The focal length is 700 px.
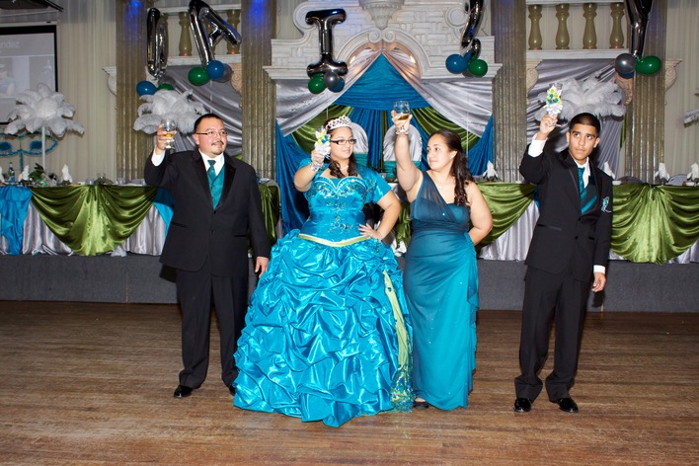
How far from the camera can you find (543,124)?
3.38 meters

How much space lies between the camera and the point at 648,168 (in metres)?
9.31

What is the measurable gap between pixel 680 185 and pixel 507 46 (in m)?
3.24

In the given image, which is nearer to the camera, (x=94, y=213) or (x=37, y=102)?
(x=94, y=213)

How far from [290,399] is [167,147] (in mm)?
1420

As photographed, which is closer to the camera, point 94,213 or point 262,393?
point 262,393

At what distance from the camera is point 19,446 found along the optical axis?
3127 mm

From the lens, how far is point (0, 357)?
4.81 meters

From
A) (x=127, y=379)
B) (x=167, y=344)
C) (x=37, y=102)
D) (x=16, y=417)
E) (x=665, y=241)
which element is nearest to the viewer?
(x=16, y=417)

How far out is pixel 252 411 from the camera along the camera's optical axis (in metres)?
3.63

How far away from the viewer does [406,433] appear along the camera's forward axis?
129 inches

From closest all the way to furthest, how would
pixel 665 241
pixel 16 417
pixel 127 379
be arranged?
pixel 16 417 → pixel 127 379 → pixel 665 241

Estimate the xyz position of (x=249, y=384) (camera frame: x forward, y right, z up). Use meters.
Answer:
(3.62, -0.52, -0.79)

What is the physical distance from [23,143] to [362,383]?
8825mm

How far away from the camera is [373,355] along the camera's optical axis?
3.49 m

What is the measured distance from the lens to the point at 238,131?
991cm

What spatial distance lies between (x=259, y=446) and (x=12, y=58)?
9.35 metres

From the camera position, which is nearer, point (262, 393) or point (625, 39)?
point (262, 393)

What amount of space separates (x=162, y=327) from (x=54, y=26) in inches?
260

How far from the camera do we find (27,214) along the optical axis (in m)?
7.23

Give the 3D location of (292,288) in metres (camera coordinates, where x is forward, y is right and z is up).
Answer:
(3.65, -0.30, -0.29)

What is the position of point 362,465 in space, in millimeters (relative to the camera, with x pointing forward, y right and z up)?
(2904, 55, -968)

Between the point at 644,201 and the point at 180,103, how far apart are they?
5631 mm
